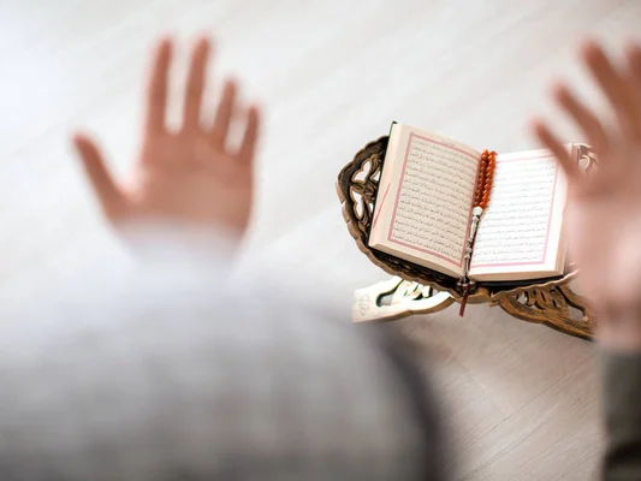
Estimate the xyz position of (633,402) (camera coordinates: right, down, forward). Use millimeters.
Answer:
(215, 111, 516)

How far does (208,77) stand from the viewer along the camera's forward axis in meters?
0.72

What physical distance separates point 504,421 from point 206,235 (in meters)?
1.16

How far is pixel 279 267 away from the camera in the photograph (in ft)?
5.72

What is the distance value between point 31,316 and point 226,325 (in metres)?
0.09

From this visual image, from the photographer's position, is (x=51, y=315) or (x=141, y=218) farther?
(x=141, y=218)

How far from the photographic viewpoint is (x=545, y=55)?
6.28 feet

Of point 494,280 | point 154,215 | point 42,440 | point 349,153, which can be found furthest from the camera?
point 349,153

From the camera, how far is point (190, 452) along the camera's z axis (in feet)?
0.99

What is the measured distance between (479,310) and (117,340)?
1.37 metres

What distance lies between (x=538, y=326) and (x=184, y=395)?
1380 mm

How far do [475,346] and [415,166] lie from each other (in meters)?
0.45

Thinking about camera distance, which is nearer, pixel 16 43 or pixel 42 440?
pixel 42 440

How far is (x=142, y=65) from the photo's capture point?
2.05 metres

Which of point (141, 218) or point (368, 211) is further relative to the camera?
point (368, 211)

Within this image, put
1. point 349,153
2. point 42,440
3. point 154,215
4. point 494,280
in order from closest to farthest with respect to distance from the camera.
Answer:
1. point 42,440
2. point 154,215
3. point 494,280
4. point 349,153

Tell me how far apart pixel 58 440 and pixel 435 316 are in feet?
4.46

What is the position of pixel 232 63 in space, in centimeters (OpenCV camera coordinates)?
(-24, -47, 201)

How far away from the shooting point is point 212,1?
2108 mm

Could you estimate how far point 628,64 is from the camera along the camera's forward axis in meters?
0.71

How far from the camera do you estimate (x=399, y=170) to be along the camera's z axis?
4.44ft

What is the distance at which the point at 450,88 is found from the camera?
1908 mm

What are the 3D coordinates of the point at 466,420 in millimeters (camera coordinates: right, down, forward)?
(293, 362, 1516)
